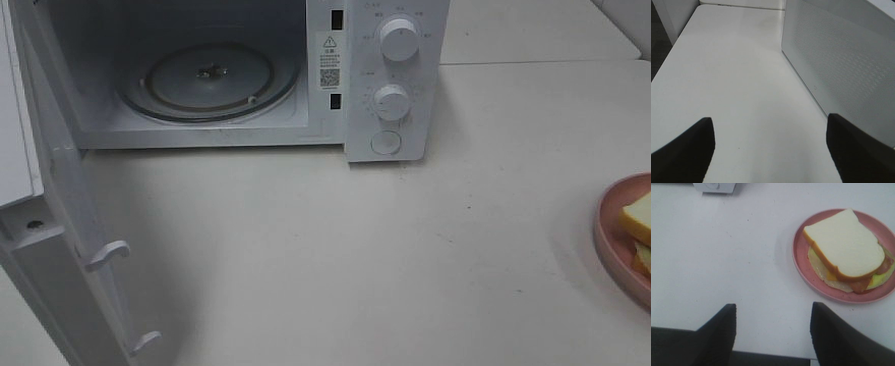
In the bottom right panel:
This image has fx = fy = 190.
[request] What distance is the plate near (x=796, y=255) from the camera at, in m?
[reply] approximately 0.375 m
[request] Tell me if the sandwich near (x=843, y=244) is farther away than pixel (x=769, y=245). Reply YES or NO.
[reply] NO
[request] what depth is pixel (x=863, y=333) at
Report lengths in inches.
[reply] approximately 12.6 in
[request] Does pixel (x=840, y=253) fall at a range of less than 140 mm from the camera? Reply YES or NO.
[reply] NO
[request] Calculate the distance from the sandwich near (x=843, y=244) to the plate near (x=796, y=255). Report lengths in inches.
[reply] approximately 3.5 in
